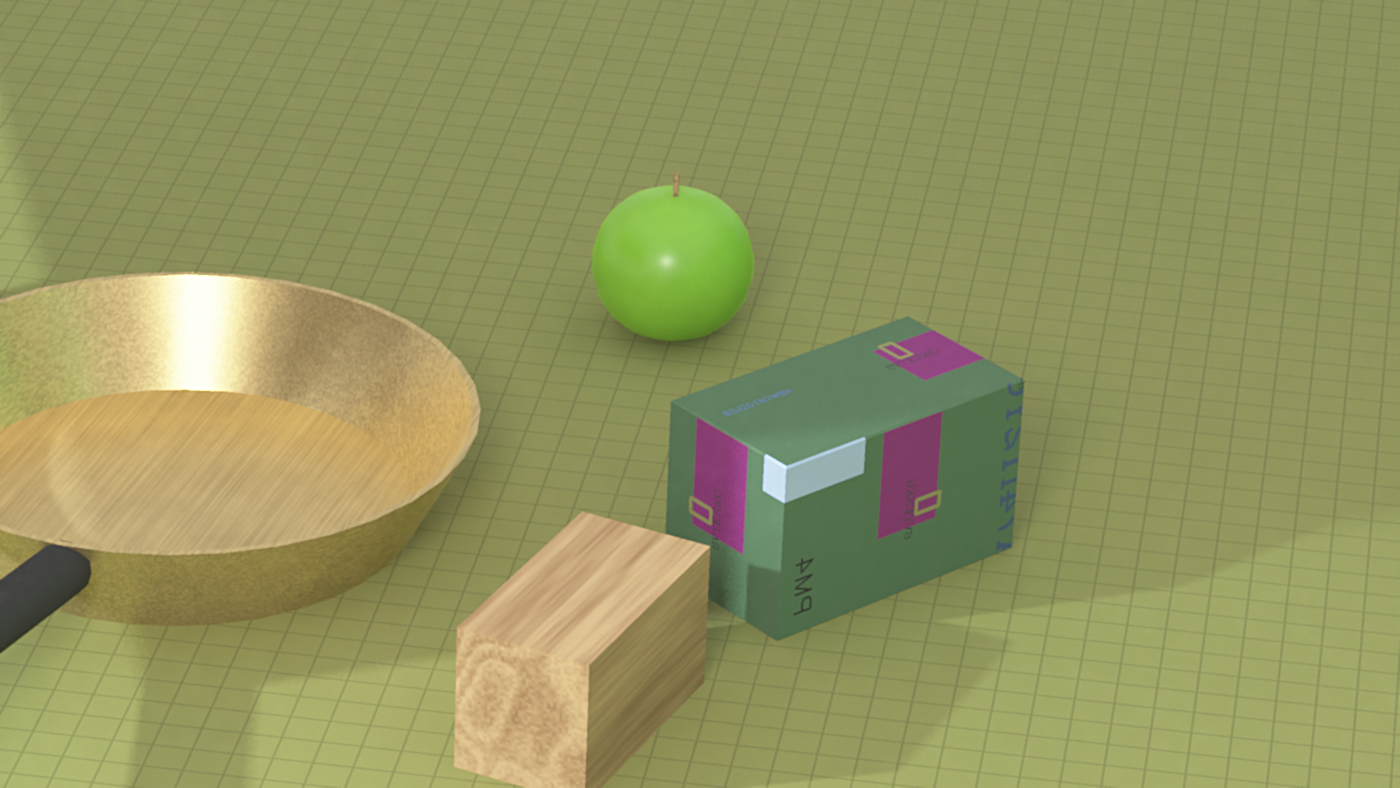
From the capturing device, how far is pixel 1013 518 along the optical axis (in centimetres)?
212.6

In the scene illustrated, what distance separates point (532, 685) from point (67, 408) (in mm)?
344

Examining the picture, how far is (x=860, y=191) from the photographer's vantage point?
242.3 cm

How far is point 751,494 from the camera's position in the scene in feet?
6.713

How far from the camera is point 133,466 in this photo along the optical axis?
2.157m

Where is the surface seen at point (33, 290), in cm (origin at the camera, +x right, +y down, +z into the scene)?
(-27.5, -4.3, 220.3)

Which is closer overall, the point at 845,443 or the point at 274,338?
the point at 845,443

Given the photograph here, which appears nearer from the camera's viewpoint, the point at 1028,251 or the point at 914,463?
the point at 914,463

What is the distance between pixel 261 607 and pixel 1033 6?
709 mm

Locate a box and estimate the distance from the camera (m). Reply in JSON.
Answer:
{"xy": [845, 474], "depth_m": 2.049}

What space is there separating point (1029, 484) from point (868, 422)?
0.143 metres

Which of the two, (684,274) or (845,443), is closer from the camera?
(845,443)

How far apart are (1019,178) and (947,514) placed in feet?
1.235

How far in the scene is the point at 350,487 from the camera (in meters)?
2.149

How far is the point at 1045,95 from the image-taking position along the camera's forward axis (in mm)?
2524

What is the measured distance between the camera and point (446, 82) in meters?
2.511

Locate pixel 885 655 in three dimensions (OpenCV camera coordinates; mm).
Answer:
(72, 101, 2055)

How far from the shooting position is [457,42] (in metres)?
2.553
